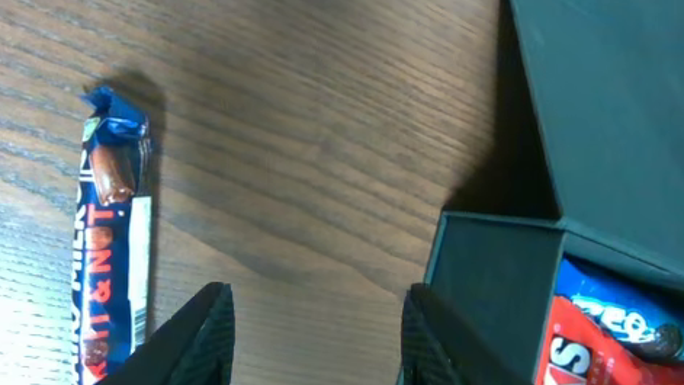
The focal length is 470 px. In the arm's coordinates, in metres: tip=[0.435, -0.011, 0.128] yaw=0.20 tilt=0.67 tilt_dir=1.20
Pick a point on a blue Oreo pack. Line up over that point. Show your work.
Blue Oreo pack: at (664, 334)
Where the gripper would land: (193, 236)
Gap right in the image ≈ 0.264 m
Gap up in the image ≈ -0.060 m
Image right, in the arm's axes = (cos(yaw), sin(yaw)) = (cos(0.20), sin(0.20)) = (0.980, 0.199)
Image up, in the arm's axes = (-sin(yaw), cos(yaw)) = (-0.199, 0.980)
Move = gap right × image right + gap up × image up = 0.264 × (0.980, 0.199) + (-0.060) × (-0.199, 0.980) = (0.271, -0.006) m
Goal = tip + move = (0.435, -0.011) + (0.271, -0.006) = (0.706, -0.017) m
Length of the move = √(0.271² + (-0.006)²) = 0.271 m
Lined up before the move (within 0.02 m)? 0.271 ≥ 0.02, so no
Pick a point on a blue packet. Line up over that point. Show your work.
Blue packet: at (112, 233)
Where the gripper would land: (193, 236)
Gap right in the image ≈ -0.036 m
Gap up in the image ≈ 0.005 m
Image right, in the arm's axes = (cos(yaw), sin(yaw)) = (cos(0.20), sin(0.20)) = (0.980, 0.199)
Image up, in the arm's axes = (-sin(yaw), cos(yaw)) = (-0.199, 0.980)
Move = gap right × image right + gap up × image up = -0.036 × (0.980, 0.199) + 0.005 × (-0.199, 0.980) = (-0.036, -0.002) m
Goal = tip + move = (0.435, -0.011) + (-0.036, -0.002) = (0.399, -0.013) m
Length of the move = √((-0.036)² + (-0.002)²) = 0.036 m
Lined up before the move (within 0.02 m)? 0.036 ≥ 0.02, so no
